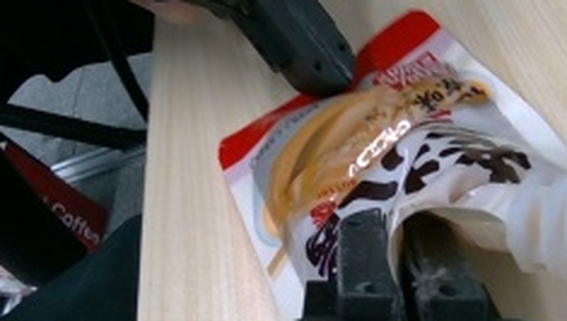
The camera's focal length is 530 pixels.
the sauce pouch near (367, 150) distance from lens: 13 cm
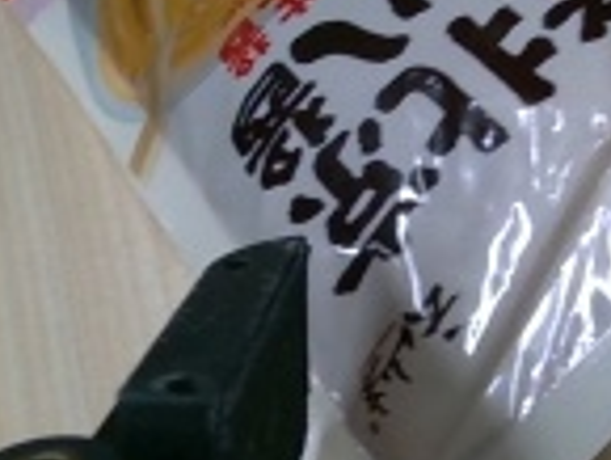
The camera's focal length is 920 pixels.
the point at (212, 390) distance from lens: 7 cm
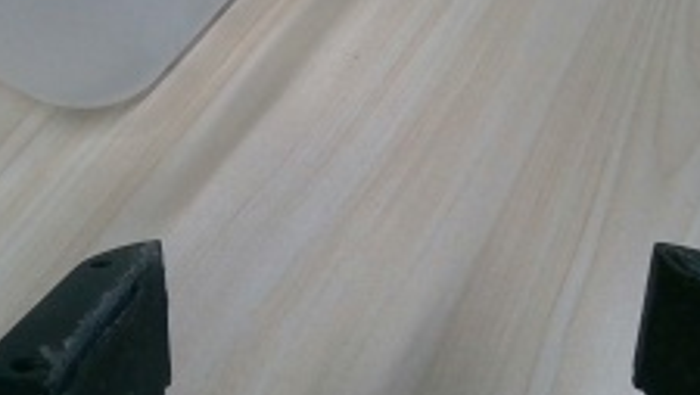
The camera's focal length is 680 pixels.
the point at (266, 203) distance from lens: 17 cm
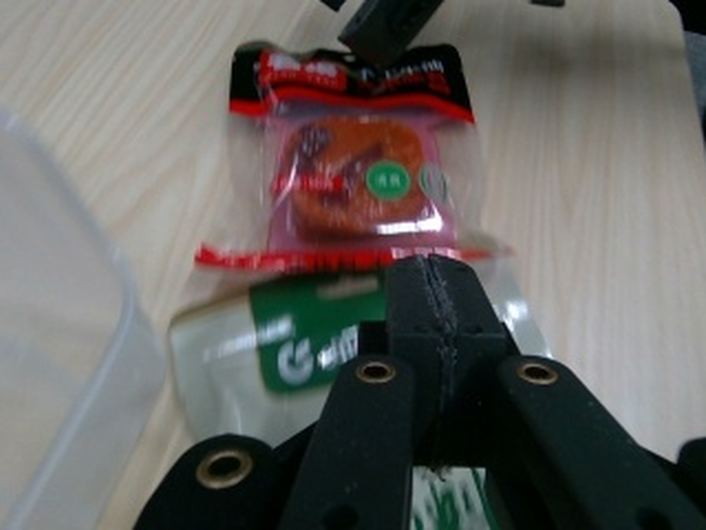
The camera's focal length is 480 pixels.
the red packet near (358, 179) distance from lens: 19 cm
